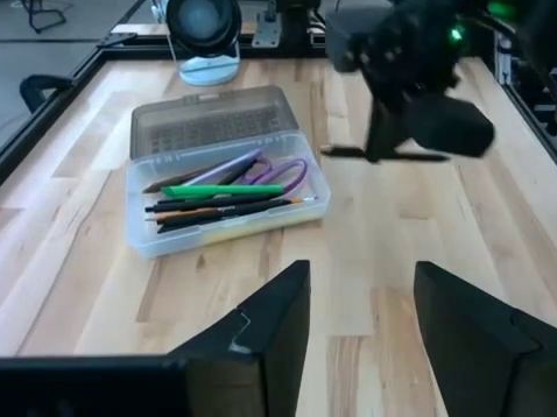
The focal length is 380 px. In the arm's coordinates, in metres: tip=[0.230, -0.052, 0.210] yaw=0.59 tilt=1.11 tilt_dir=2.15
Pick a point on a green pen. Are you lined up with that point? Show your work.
Green pen: pixel (176, 191)
Going straight down, the gripper lands: below the image
Error right in the image ≈ -0.168 m
Error up in the image ≈ 0.227 m
Image right, in the arm's axes = (cos(yaw), sin(yaw)) = (cos(0.59), sin(0.59)) = (0.831, 0.556)
Image up, in the arm's axes = (-sin(yaw), cos(yaw)) = (-0.556, 0.831)
Move = error right × image right + error up × image up = -0.168 × (0.831, 0.556) + 0.227 × (-0.556, 0.831) = (-0.266, 0.095) m
Goal = tip + move = (0.230, -0.052) + (-0.266, 0.095) = (-0.036, 0.043) m
Length of the move = √((-0.266)² + 0.095²) = 0.282 m
Lined up (within 0.02 m)? 0.282 ≥ 0.02, so no
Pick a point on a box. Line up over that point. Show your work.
Box: pixel (284, 145)
Going straight down, the gripper lands: below the image
Error right in the image ≈ -0.063 m
Error up in the image ≈ 0.324 m
Image right, in the arm's axes = (cos(yaw), sin(yaw)) = (cos(0.59), sin(0.59)) = (0.831, 0.556)
Image up, in the arm's axes = (-sin(yaw), cos(yaw)) = (-0.556, 0.831)
Move = error right × image right + error up × image up = -0.063 × (0.831, 0.556) + 0.324 × (-0.556, 0.831) = (-0.232, 0.234) m
Goal = tip + move = (0.230, -0.052) + (-0.232, 0.234) = (-0.002, 0.182) m
Length of the move = √((-0.232)² + 0.234²) = 0.330 m
Lined up already (within 0.02 m)? 0.330 ≥ 0.02, so no
